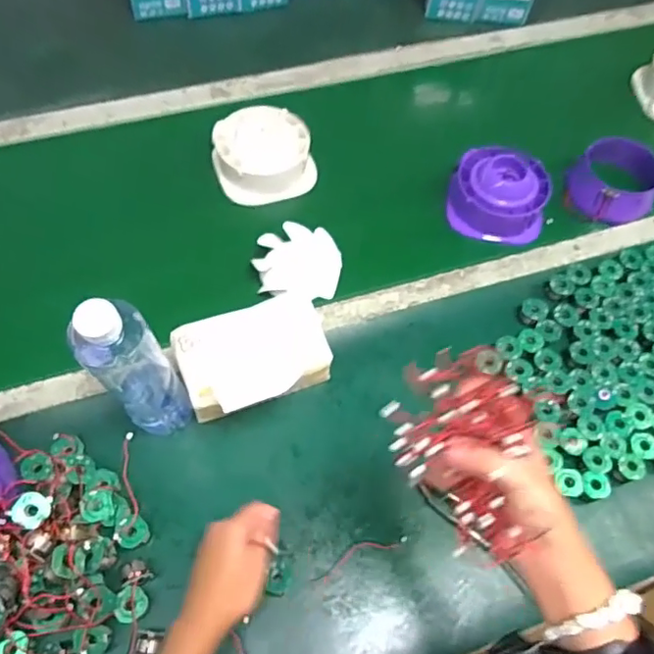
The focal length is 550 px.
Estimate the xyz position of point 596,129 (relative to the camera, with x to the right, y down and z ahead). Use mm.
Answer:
(590, -422, 1253)

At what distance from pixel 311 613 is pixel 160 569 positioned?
0.162 m

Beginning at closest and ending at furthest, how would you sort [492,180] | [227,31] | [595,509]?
[595,509]
[492,180]
[227,31]

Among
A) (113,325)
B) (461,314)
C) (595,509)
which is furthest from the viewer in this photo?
(461,314)

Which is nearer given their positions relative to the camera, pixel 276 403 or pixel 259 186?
pixel 276 403

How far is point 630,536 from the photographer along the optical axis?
0.577 m

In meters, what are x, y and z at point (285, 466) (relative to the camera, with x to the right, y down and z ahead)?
(-0.047, 0.161, 0.615)

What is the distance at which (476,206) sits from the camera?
0.781m

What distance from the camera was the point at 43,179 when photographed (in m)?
0.941

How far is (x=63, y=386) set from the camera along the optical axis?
652 mm

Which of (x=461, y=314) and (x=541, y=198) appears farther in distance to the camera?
(x=541, y=198)

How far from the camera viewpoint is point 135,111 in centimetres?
88.9

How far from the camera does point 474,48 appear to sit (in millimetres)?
1020

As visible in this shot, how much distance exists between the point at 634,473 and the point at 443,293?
0.317 m

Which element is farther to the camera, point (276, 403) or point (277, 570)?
point (276, 403)

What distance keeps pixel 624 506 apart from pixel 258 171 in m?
0.633

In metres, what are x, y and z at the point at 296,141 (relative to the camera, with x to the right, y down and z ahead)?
(-0.042, -0.256, 0.815)

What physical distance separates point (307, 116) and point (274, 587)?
3.006ft

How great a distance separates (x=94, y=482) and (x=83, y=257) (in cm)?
56.9

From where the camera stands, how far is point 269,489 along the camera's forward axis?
600 millimetres

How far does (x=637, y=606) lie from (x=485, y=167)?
2.033ft

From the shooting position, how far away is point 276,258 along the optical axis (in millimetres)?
743

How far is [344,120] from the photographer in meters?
1.173
